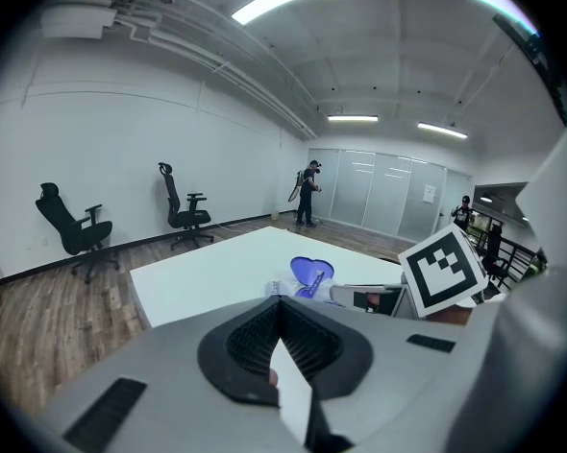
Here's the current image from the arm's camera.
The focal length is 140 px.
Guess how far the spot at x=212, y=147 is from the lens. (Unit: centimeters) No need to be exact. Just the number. 215
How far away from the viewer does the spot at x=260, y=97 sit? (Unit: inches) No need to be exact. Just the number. 87
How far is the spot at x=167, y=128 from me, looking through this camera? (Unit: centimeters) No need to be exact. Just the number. 146
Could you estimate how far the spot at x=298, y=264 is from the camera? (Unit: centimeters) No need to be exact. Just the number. 33
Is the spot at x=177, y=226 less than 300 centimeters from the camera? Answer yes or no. yes
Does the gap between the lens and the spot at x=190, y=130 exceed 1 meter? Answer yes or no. yes
